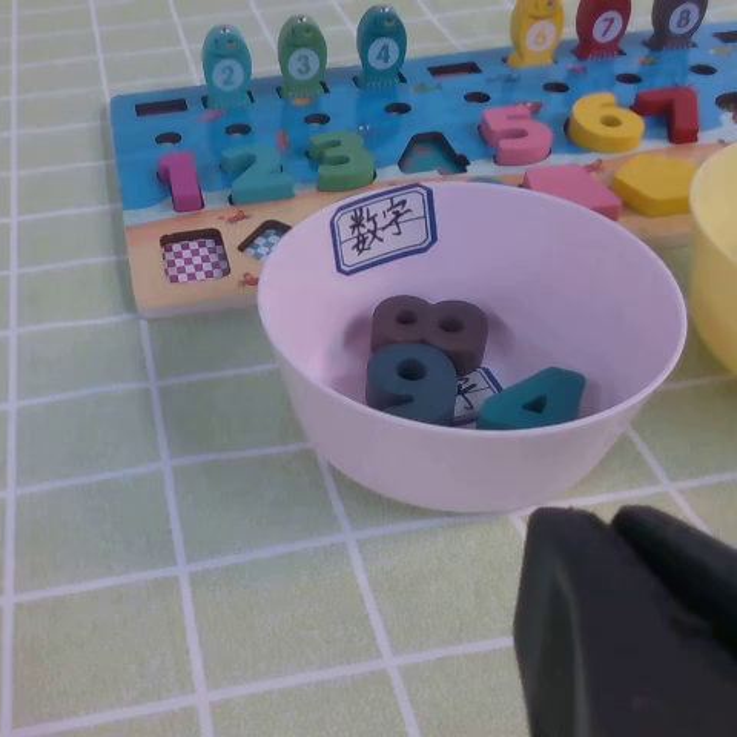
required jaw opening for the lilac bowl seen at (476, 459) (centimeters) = 11.0
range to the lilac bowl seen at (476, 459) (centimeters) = 24.3
